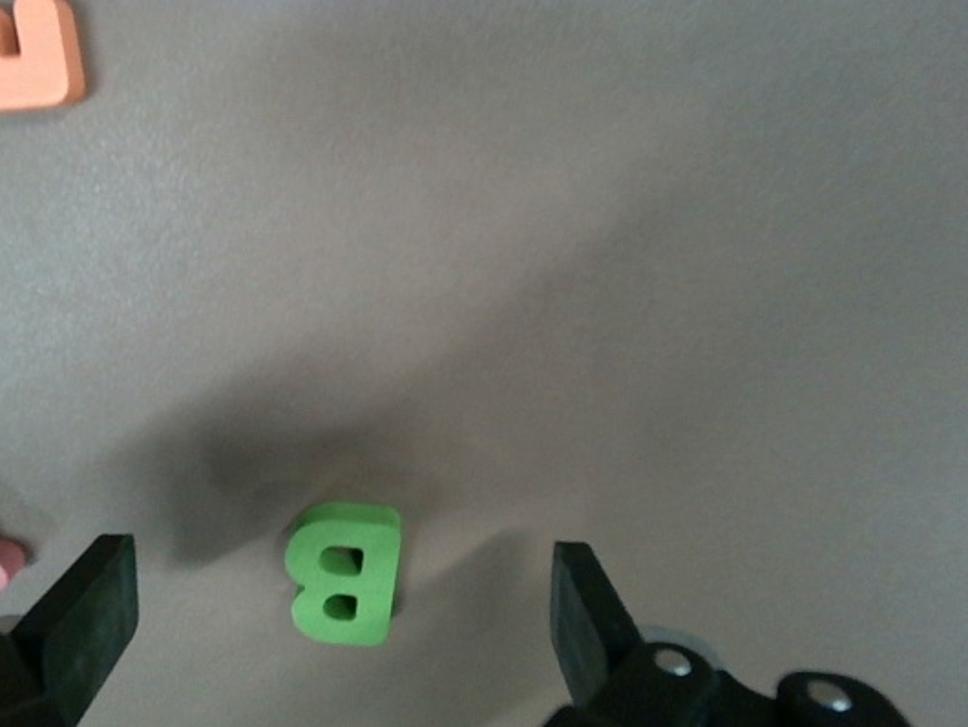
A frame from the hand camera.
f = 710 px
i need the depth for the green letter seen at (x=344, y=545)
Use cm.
The green letter seen at (x=344, y=545) has a depth from the camera of 15.4 centimeters.
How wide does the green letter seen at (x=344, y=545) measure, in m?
The true width of the green letter seen at (x=344, y=545) is 0.024 meters.
